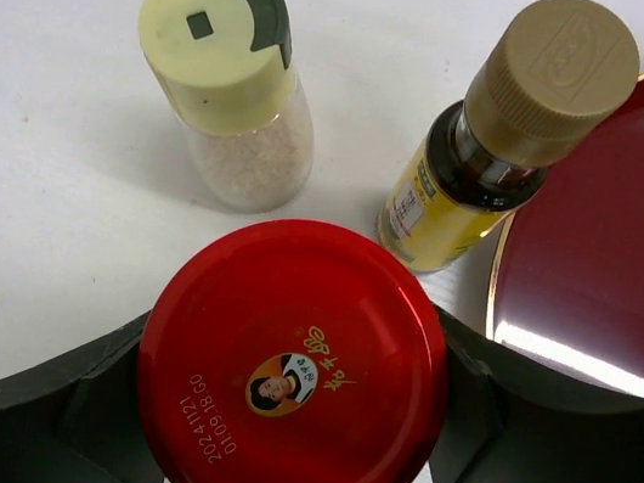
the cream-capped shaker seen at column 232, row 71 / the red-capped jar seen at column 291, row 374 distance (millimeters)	95
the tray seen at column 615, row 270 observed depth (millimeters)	239
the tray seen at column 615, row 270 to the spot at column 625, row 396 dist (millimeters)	198
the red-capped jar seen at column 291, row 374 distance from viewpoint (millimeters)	95
